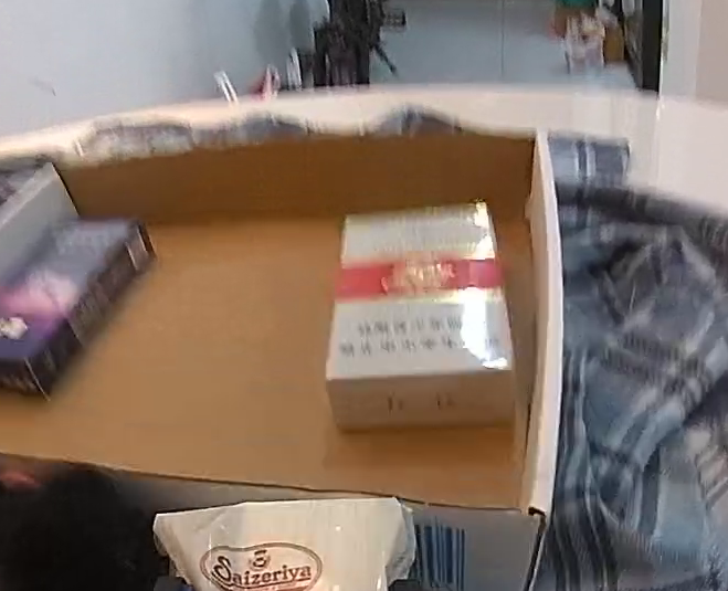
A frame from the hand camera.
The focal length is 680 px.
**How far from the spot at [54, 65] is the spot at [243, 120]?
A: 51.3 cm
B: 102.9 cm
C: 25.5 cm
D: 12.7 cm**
B: 102.9 cm

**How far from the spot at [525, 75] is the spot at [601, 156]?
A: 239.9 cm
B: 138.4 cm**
A: 239.9 cm

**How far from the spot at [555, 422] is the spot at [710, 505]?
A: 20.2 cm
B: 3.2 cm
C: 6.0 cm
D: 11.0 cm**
C: 6.0 cm

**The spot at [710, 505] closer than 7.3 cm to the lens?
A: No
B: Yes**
A: No

